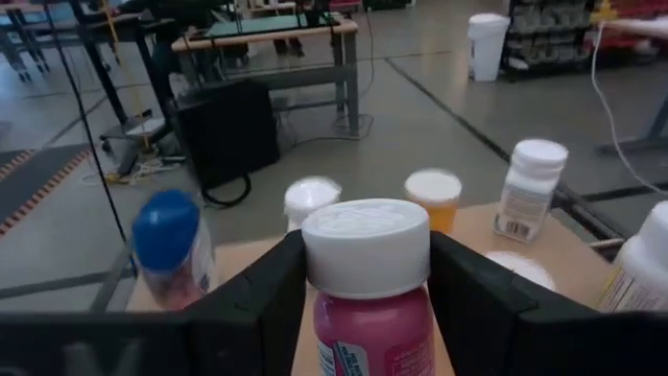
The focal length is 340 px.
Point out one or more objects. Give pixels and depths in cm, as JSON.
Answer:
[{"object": "pink bottle", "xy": [373, 314], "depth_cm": 8.5}]

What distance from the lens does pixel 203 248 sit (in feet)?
0.81

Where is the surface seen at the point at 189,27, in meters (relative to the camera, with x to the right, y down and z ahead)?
(-0.991, -1.102, 2.264)

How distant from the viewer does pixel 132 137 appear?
2661 millimetres

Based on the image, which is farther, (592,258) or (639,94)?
(639,94)

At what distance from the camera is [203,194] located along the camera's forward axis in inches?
83.14

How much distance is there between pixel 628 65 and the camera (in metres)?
3.69

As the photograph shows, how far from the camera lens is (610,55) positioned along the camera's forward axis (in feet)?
12.03

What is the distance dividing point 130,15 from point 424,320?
2.76 m

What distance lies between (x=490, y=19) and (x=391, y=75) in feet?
3.76

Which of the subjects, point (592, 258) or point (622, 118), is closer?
point (592, 258)

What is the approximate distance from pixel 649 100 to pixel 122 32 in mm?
4195

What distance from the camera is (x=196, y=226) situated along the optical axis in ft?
0.79

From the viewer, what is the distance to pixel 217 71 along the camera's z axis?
7.831 feet

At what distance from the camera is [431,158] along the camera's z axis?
2.42m

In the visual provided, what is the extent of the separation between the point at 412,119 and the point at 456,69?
1539 mm

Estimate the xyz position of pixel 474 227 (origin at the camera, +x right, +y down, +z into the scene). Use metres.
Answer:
(0.137, 0.036, 0.333)

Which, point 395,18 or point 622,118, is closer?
point 622,118
